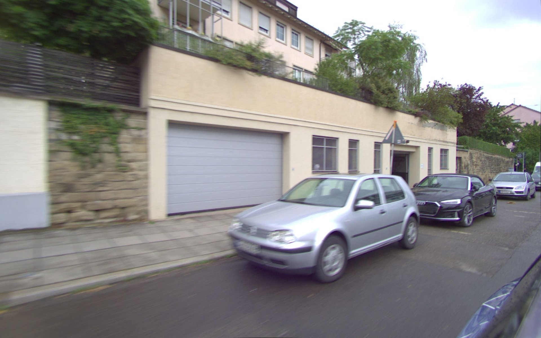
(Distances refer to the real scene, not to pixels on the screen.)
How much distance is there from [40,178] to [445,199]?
936 cm

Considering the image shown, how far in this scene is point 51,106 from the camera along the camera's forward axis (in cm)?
569

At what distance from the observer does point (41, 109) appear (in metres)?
5.48

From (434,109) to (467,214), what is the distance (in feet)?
42.3

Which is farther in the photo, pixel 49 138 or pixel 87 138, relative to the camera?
pixel 87 138

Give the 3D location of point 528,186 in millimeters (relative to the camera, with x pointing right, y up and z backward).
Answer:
(13678, -1025, -14605)

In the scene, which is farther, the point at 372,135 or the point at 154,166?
the point at 372,135

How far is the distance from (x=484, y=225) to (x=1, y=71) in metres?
11.8

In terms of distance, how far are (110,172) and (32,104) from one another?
1.85 metres

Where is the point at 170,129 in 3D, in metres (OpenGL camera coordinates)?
(-2.57, 0.93, -7.51)

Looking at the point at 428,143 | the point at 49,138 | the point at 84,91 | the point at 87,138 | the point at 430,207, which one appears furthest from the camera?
the point at 428,143

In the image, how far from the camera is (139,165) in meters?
6.67

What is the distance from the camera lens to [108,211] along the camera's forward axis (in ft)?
20.4

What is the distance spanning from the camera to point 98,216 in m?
6.15

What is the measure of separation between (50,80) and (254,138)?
17.8 feet

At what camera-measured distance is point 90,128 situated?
6.09 metres

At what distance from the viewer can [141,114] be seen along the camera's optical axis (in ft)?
22.3

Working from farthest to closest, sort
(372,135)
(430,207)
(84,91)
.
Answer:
(372,135)
(430,207)
(84,91)

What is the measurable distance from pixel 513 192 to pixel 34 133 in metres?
20.0

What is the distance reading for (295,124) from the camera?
9.97m

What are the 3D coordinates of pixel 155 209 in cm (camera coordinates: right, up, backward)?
(-274, -103, -689)

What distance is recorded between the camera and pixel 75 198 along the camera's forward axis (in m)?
5.80

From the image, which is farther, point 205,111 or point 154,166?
point 205,111
